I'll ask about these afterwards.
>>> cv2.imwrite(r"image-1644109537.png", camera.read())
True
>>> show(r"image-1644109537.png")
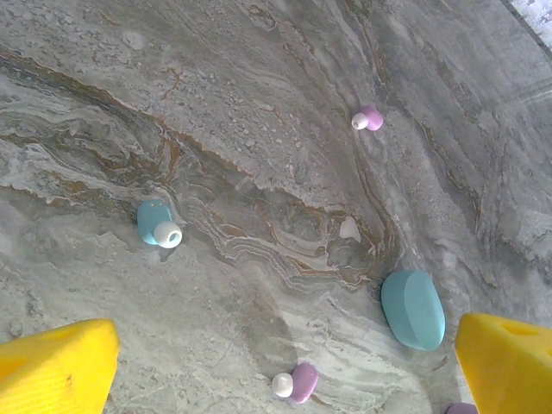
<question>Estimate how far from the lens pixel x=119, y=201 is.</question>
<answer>6.4 in</answer>
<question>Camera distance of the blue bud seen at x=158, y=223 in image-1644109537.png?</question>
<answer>6.1 in</answer>
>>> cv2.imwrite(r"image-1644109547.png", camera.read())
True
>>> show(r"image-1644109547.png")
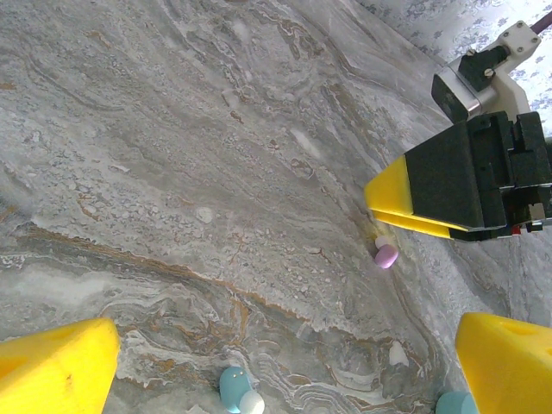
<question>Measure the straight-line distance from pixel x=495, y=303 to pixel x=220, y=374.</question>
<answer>12.6 in</answer>
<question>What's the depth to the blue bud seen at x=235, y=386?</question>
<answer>6.6 in</answer>
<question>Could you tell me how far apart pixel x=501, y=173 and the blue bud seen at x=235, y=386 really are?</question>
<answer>7.1 in</answer>
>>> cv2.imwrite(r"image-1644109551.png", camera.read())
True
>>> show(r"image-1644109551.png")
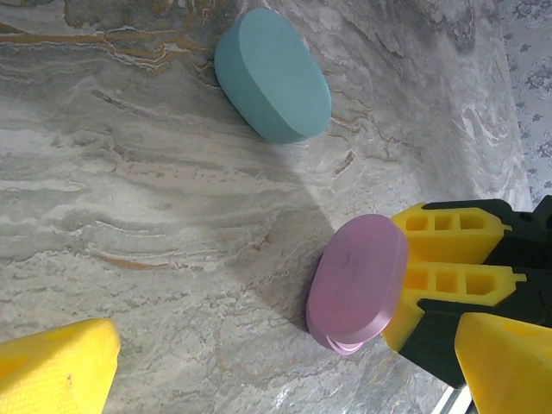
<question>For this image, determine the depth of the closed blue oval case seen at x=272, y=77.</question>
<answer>5.4 in</answer>
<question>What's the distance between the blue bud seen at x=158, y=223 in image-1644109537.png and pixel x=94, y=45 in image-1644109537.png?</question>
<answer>3.8 in</answer>
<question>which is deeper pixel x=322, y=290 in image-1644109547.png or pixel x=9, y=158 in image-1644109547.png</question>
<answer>pixel x=322, y=290 in image-1644109547.png</answer>
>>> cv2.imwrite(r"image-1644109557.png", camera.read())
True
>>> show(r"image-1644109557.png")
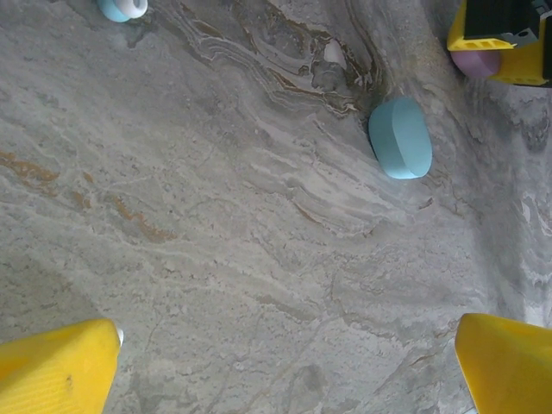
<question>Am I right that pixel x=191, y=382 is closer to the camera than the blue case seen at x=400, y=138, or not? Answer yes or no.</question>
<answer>yes</answer>
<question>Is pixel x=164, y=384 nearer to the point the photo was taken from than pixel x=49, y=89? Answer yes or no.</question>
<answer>no</answer>
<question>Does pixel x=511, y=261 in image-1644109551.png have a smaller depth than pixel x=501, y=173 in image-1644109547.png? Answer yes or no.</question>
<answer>yes</answer>
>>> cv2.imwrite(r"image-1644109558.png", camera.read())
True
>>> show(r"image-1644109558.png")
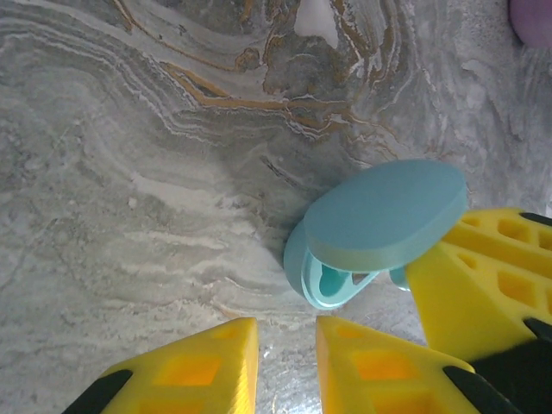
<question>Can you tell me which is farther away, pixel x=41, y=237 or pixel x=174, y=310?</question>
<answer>pixel x=174, y=310</answer>
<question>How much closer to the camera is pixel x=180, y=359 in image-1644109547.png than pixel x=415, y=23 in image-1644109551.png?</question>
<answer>5.0 in</answer>
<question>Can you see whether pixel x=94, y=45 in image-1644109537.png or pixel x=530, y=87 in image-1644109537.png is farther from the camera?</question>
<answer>pixel x=530, y=87 in image-1644109537.png</answer>
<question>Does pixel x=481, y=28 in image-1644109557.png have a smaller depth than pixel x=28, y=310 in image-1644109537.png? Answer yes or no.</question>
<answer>no</answer>
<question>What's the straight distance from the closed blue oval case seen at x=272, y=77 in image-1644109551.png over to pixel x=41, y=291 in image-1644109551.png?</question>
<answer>4.3 in</answer>
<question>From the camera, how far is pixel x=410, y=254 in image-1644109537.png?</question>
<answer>11.1 in</answer>
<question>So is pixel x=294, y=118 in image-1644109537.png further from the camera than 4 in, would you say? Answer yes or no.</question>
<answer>yes</answer>
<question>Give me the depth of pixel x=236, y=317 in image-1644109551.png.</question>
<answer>5.7 in</answer>
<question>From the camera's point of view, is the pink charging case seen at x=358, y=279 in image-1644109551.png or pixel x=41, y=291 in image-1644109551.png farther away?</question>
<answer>the pink charging case seen at x=358, y=279 in image-1644109551.png</answer>
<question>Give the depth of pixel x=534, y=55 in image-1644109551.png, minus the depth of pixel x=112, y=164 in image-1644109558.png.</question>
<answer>17.8 in</answer>
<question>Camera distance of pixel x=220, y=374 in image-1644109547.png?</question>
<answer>7.1 in</answer>
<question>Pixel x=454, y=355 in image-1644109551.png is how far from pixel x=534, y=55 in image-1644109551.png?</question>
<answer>24.1 in</answer>
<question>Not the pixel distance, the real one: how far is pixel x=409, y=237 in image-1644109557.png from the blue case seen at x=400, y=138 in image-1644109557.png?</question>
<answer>3.5 in</answer>
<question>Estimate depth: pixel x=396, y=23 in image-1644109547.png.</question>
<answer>19.4 in</answer>
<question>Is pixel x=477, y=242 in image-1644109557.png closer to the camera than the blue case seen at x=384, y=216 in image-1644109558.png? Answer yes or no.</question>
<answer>no</answer>
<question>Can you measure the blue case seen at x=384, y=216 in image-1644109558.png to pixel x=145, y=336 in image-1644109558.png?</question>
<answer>3.4 in</answer>
